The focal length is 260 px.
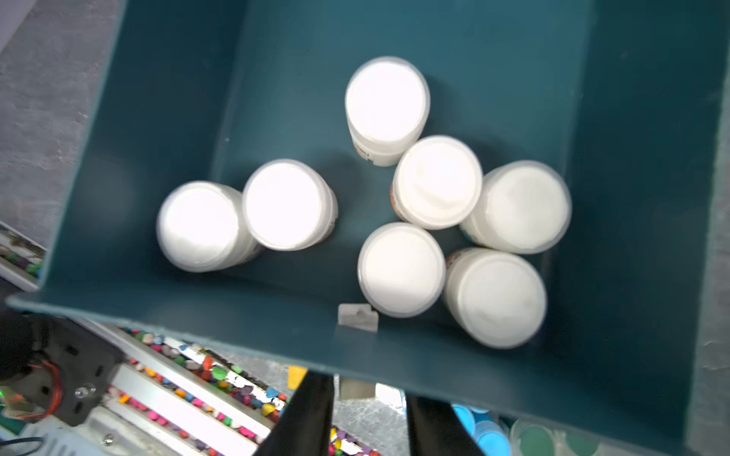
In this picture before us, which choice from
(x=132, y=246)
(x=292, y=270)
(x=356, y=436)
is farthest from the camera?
(x=356, y=436)

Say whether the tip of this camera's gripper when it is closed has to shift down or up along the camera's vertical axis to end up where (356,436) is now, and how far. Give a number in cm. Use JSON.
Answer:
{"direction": "down", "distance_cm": 14.4}

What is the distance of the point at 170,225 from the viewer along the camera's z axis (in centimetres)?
9.8

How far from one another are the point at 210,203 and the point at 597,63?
0.187 metres

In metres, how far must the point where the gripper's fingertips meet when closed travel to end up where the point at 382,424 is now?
0.206

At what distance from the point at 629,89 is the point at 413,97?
9.1 cm

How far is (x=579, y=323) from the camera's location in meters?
0.109

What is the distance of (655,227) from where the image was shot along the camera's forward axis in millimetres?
88

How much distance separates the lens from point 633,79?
0.345 feet

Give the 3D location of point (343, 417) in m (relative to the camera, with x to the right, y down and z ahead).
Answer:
(-0.021, 0.179, 0.253)

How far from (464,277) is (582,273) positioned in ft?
0.192

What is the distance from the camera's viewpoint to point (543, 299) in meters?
0.096

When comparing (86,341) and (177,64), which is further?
(86,341)

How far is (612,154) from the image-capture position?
0.107 meters

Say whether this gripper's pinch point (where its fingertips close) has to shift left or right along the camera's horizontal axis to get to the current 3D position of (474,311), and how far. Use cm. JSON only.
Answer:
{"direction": "right", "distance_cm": 4.0}

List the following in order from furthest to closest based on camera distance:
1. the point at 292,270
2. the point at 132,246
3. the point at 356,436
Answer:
the point at 356,436
the point at 292,270
the point at 132,246

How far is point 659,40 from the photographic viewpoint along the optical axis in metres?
0.097

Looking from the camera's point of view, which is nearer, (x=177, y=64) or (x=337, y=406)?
(x=177, y=64)

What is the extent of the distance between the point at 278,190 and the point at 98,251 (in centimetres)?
6.0

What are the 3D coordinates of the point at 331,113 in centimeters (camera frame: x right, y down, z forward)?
(-1.8, -5.4, 13.4)

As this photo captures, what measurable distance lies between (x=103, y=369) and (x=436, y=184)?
359 millimetres

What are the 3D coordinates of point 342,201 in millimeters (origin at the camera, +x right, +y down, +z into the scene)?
(-12, -10, 131)

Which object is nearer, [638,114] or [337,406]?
[638,114]

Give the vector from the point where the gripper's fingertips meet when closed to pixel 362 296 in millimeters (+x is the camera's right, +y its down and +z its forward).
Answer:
(-2, -17, 33)

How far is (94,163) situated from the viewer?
77 millimetres

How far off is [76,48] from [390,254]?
46.2 centimetres

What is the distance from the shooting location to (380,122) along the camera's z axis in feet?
0.324
